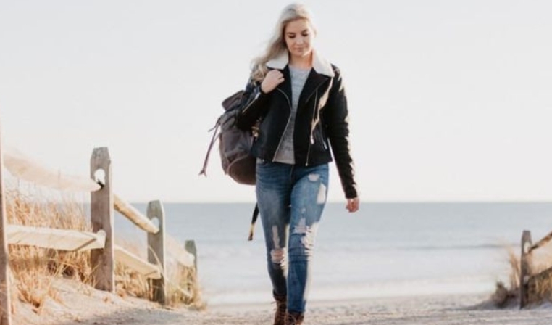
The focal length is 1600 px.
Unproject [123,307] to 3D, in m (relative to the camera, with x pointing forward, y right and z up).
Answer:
(13.23, -1.26, -1.19)

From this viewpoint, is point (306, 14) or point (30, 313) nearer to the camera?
point (306, 14)

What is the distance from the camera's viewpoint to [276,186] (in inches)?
350

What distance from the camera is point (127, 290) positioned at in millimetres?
15057

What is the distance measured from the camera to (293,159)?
8726 millimetres

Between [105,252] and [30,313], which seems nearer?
[30,313]

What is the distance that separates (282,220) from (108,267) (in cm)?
488

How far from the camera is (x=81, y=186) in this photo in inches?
496

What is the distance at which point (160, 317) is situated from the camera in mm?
13222

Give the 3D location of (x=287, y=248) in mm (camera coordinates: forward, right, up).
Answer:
(8767, 65, -470)

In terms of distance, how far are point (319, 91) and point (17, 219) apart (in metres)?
3.35

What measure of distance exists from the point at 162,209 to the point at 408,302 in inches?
578

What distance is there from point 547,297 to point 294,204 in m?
9.62

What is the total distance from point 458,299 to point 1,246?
23.1 metres

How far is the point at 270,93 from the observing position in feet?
28.8

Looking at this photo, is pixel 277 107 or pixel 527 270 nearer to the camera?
pixel 277 107

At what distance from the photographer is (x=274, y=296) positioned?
945 cm

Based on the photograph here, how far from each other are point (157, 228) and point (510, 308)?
5712 millimetres

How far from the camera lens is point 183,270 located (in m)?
18.5

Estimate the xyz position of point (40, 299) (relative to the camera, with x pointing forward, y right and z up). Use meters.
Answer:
(10.78, -1.58, -0.92)

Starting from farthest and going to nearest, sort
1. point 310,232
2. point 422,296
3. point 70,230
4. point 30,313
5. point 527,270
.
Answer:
point 422,296 → point 527,270 → point 70,230 → point 30,313 → point 310,232

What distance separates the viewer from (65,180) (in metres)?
11.7

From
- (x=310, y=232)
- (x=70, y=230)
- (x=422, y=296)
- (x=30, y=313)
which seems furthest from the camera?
(x=422, y=296)
